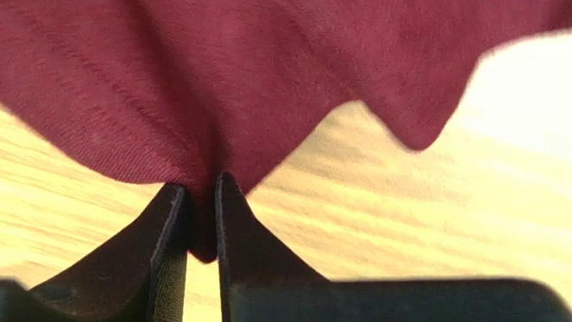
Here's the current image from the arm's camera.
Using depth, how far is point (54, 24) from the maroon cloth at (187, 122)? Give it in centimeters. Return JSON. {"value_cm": 4.8}
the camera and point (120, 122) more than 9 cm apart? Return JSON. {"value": true}
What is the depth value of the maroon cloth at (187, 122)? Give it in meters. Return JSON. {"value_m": 0.161}
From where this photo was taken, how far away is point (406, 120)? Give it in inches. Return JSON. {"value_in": 6.4}
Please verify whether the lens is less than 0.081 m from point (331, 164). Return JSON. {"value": false}
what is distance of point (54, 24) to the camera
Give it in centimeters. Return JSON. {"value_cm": 15.3}
